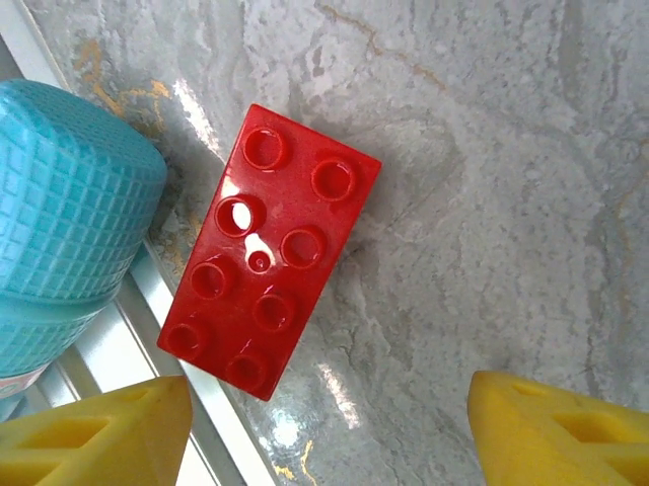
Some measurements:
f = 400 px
### How far does the lone red lego near (269,248) lie from the point of view of this shot? Round it. Don't use digits.
nine centimetres

### What is the distance between the camera and point (473,41)? Round it. Don't use digits.
nine centimetres

### Point (431,31) further away than point (536,427)? Return a boolean.
true

### How far off is point (469,262) from whoever took this picture? Round it. Don't use digits.
ten centimetres

